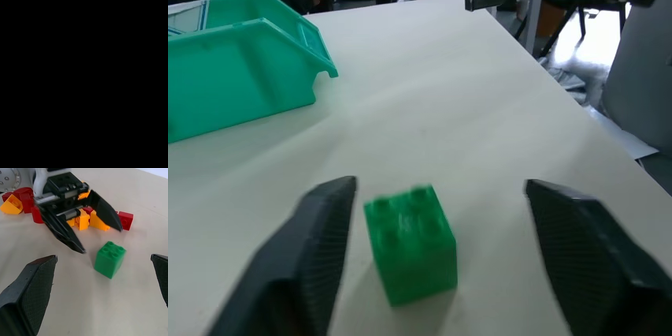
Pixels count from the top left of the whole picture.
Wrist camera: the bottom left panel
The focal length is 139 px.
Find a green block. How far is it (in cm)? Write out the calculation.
Location: (109, 259)
Endpoints: (100, 273), (117, 245)
Span in pixels = sqrt((117 - 100)^2 + (273 - 245)^2) = 33 px
Actual span ≈ 4.7 cm
Distance from the camera = focal length * actual span / span in pixels = 139 * 4.7 / 33 = 19.8 cm
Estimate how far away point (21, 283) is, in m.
0.06
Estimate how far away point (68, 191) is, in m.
0.17
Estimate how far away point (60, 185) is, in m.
0.17
